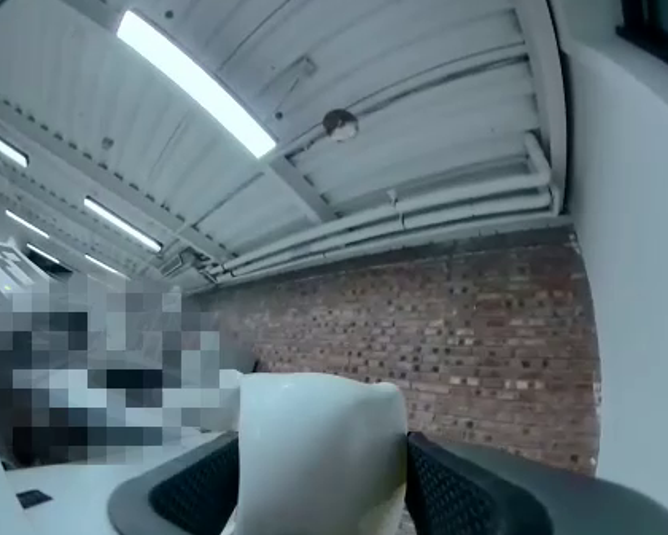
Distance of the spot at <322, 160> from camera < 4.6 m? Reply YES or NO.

YES

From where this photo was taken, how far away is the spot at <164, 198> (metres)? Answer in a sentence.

By my estimate, the spot at <164, 198> is 2.51 m from the camera.

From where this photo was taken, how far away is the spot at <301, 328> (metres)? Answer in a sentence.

The distance between the camera and the spot at <301, 328> comes out to 2.17 m.

